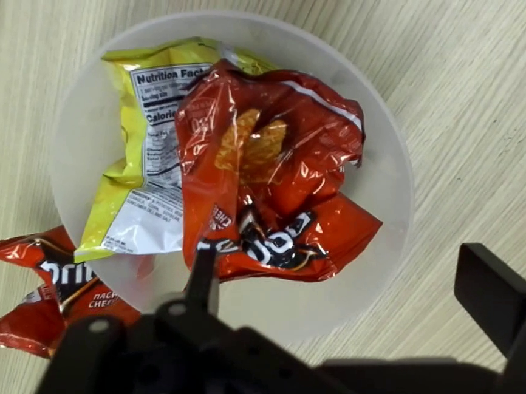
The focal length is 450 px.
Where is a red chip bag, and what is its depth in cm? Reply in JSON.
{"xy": [270, 129], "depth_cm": 22.3}
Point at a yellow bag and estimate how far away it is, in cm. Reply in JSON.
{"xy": [135, 219], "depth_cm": 26.8}
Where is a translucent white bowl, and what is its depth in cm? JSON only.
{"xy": [294, 310], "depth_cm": 32.1}
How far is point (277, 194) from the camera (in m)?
0.234
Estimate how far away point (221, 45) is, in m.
0.234
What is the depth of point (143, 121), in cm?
24.3
